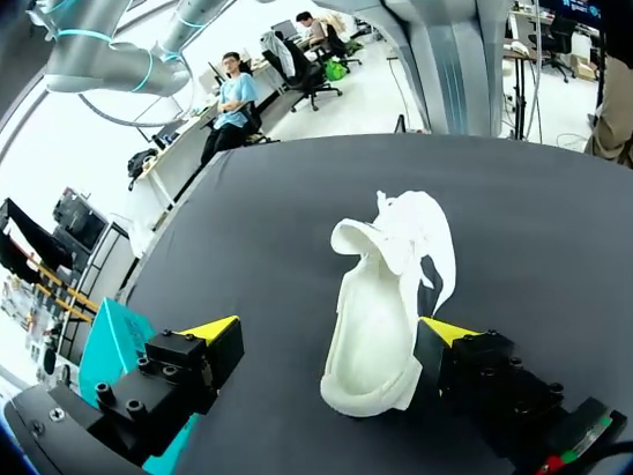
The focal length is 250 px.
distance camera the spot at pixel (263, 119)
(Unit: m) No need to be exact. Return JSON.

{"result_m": 3.30}

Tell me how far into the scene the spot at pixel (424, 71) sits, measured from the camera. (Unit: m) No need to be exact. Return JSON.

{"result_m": 0.57}

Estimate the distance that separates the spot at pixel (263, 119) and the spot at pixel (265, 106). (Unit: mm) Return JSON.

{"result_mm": 544}

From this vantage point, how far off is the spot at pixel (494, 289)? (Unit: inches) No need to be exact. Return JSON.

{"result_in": 9}

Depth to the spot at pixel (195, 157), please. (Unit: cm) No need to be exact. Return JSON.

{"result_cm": 276}

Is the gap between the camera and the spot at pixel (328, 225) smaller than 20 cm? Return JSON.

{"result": false}

